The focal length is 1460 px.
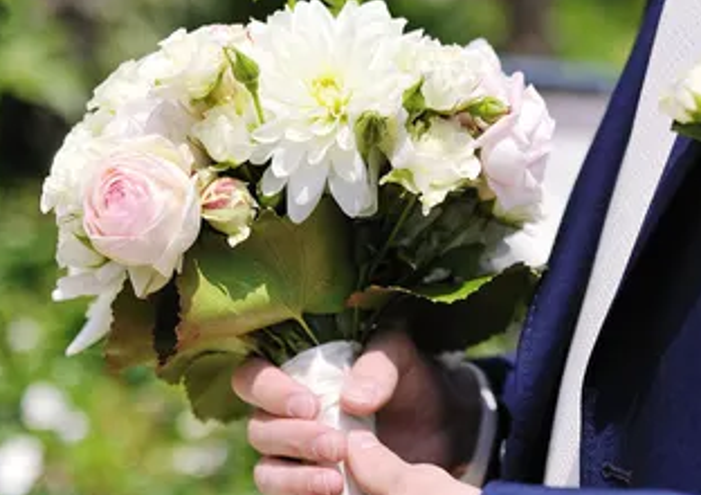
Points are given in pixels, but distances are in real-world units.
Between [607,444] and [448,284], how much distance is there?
0.34 m

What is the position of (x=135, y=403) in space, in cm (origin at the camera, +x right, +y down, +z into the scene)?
(-74, 54, 512)

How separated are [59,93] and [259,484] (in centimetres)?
512

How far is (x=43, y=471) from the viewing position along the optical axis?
4.44 meters

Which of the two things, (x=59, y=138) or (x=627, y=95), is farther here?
(x=59, y=138)

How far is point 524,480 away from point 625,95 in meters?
0.39

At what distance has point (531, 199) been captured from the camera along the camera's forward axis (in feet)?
4.79

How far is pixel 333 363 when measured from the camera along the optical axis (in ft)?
4.73

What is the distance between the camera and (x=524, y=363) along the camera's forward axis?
4.48ft

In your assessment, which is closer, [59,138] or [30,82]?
[30,82]

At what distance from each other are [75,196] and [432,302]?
38 cm

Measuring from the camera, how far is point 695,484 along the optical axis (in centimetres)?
111

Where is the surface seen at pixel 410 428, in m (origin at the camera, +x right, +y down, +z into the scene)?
(0.06, 0.19, 1.57)

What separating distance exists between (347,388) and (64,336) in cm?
423

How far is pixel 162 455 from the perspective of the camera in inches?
184

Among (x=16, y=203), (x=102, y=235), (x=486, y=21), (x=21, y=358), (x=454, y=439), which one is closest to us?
(x=102, y=235)

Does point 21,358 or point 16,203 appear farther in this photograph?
point 16,203

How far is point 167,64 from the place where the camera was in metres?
1.42

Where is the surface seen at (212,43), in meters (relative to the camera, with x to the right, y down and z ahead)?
(-0.13, -0.19, 1.41)

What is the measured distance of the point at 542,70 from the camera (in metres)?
8.23

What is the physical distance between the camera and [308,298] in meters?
1.43

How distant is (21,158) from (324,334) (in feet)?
20.0

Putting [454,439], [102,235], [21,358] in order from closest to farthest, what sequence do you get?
[102,235]
[454,439]
[21,358]
